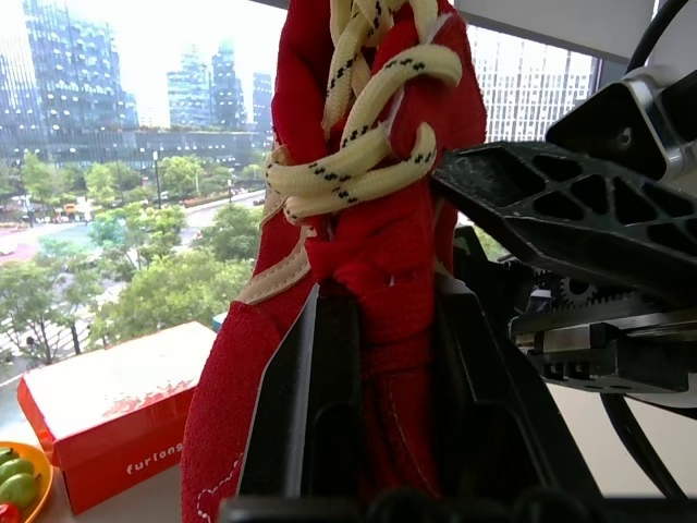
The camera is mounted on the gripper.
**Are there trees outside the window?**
Yes, there are green trees outside the window.

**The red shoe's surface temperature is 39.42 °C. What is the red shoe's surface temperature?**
39.42 °C

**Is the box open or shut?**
Shut.

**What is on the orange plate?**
Green, rounded items that look like fruit or vegetables are on the orange plate, with something red beside them.

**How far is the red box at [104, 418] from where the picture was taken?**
The red box at [104, 418] is at a depth of 44.9 cm.

